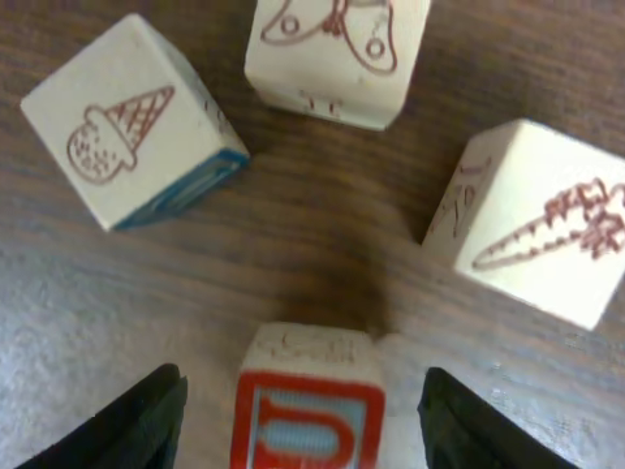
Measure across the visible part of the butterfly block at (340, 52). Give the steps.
Actual size ≈ 3.2 cm
Edge pixels: (250, 34), (414, 68)
Size in pixels = √((414 - 250)² + (68 - 34)²) = 167 px
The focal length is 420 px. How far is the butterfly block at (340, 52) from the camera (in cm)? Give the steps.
Depth = focal length × actual size / size in pixels = 420 × 3.2 / 167 = 8.0 cm
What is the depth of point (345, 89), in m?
0.082
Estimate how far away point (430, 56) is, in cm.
10.7
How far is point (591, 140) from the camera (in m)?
0.107
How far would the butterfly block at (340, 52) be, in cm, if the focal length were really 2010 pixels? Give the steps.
Depth = focal length × actual size / size in pixels = 2010 × 3.2 / 167 = 38.5 cm
